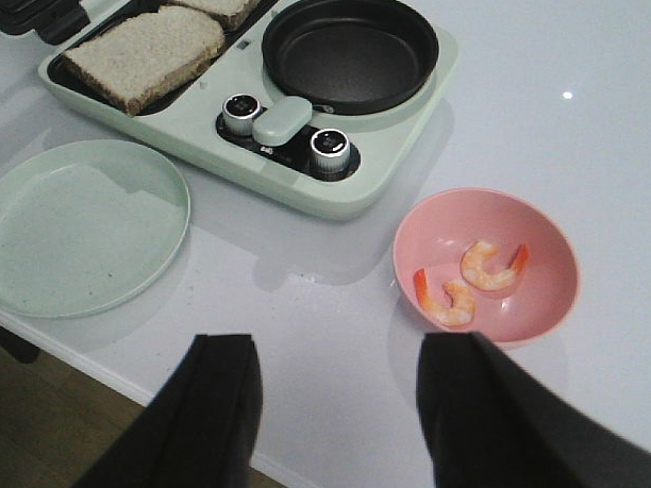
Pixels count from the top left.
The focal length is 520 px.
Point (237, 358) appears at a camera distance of 11 cm.
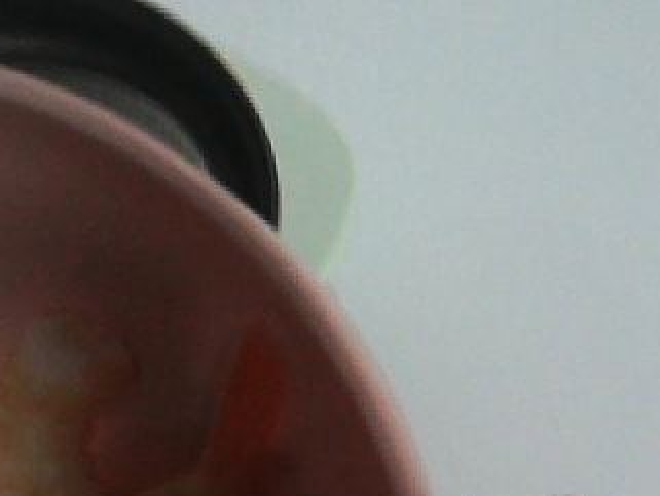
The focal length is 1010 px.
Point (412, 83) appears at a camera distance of 47 cm.
